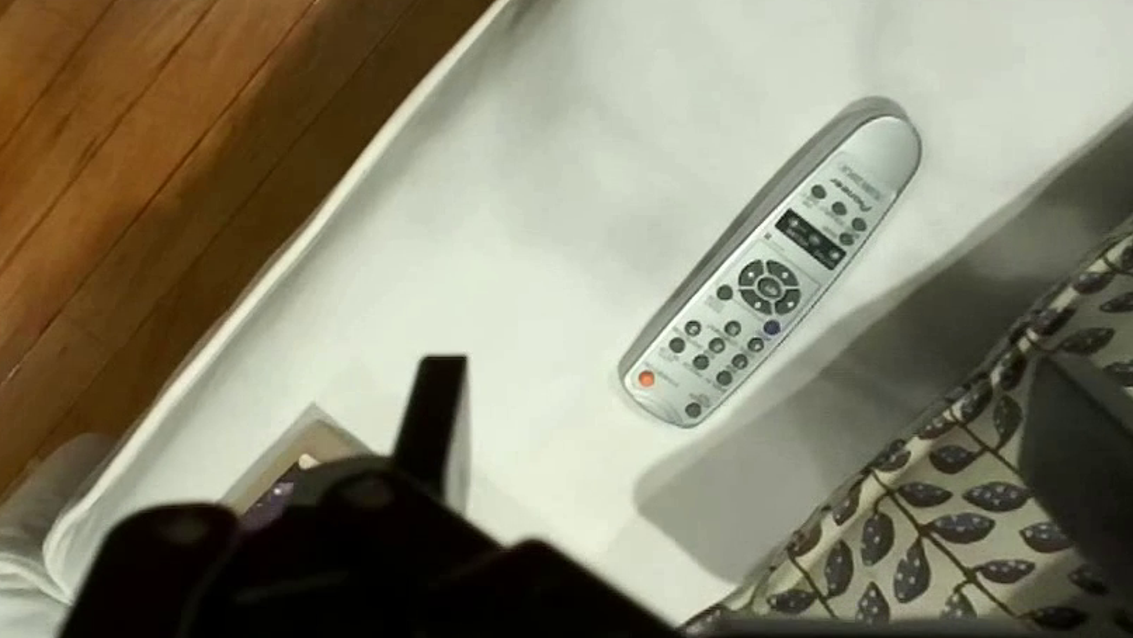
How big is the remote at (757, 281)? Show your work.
Real size ~ 17.0 cm
Endpoints: (647, 409), (903, 114)
Size in pixels = sqrt((903 - 647)**2 + (409 - 114)**2) = 391 px
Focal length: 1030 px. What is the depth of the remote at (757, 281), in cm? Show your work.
Depth = focal length * real size / size in pixels = 1030 * 17.0 / 391 = 44.8 cm
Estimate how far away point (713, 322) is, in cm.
45.2
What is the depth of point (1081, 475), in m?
0.142
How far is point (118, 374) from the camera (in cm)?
101.4
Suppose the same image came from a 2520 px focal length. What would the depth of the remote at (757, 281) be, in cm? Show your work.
Depth = focal length * real size / size in pixels = 2520 * 17.0 / 391 = 109.6 cm
